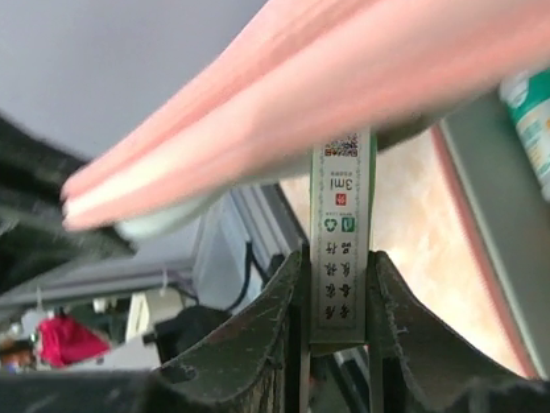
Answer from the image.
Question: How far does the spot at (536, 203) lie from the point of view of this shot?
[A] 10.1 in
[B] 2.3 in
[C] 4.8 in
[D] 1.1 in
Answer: A

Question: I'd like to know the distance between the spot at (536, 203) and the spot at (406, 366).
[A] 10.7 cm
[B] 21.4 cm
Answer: B

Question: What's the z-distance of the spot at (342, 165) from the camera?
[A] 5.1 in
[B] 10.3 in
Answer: A

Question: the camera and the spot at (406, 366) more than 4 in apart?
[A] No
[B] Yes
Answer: A

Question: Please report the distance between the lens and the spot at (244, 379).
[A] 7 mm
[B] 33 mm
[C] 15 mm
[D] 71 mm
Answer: D

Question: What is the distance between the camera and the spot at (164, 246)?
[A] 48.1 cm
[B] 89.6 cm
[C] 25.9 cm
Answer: B

